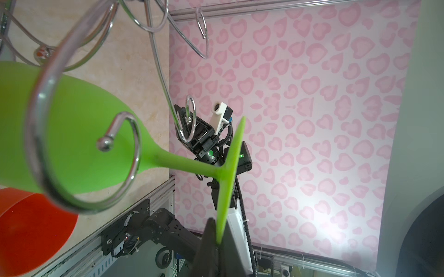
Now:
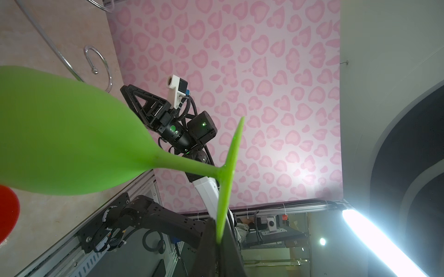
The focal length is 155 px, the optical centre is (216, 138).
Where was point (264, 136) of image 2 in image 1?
[296, 177]
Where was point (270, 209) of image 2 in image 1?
[287, 257]
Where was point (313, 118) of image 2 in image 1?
[355, 171]
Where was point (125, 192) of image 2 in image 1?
[148, 199]
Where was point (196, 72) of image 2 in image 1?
[238, 97]
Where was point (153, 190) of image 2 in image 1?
[170, 199]
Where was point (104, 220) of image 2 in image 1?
[125, 224]
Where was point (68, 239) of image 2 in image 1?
[92, 237]
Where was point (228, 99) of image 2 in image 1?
[265, 130]
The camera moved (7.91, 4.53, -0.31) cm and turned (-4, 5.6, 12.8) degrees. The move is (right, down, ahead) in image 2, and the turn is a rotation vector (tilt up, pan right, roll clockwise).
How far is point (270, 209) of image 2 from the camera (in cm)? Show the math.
Same point in image 1: (287, 257)
Lens distortion: small, but non-square pixels can throw off triangulation
Depth ≈ 77.3 cm
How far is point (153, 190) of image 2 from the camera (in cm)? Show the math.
Same point in image 1: (170, 199)
Lens distortion: small
Corrected for the turn = (170, 199) rotated by (4, -5.6, -12.8) degrees = (168, 199)
Shift in x = 168 - 153 = 15 px
Pixels from centre = 168 - 216 = -48 px
Depth = (focal length × move right - pixels from centre × move ahead) / shift = (155 × 7.91 - (-48) × (-0.31)) / 15 = (1226.05 - 14.88) / 15 = 1211.17 / 15 = 80.7 cm
